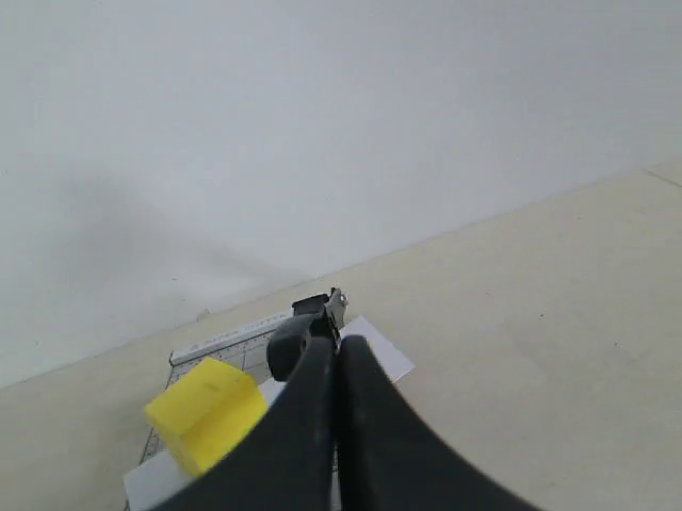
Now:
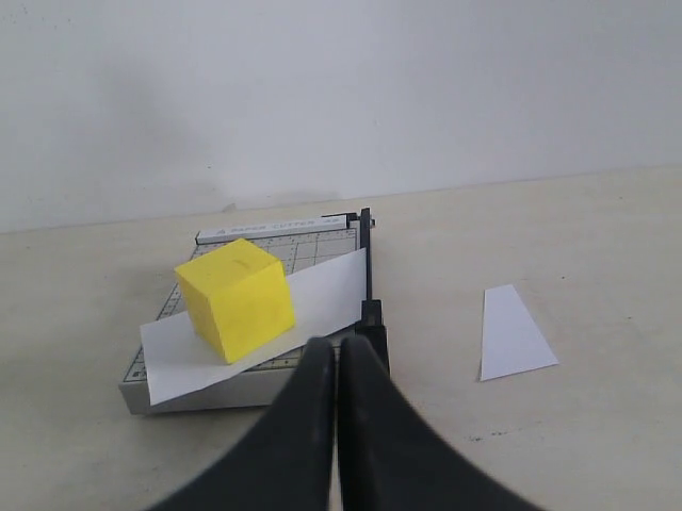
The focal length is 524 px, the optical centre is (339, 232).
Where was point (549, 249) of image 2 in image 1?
[520, 288]
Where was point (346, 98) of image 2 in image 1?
[292, 184]
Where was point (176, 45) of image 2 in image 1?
[115, 173]
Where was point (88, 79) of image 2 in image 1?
[36, 225]
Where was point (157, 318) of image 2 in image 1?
[140, 462]
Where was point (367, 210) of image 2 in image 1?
[335, 289]
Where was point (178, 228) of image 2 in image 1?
[154, 349]
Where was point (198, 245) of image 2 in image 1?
[173, 367]
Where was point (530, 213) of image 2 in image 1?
[495, 253]
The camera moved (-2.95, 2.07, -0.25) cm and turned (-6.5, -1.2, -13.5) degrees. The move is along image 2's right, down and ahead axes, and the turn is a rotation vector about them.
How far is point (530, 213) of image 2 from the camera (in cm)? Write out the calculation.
In image 1: (495, 253)
Lens distortion: small
Corrected for the turn = (495, 253) rotated by (6.5, 1.2, 13.5) degrees = (504, 231)
Shift in x = 504 - 530 = -26 px
Pixels from centre = 504 - 339 = 165 px
Depth = (focal length * move right - pixels from centre * move ahead) / shift = (524 * (-2.95) - 165 * (-0.25)) / (-26) = (-1545.8 - (-41.25)) / (-26) = -1504.55 / (-26) = 57.9 cm
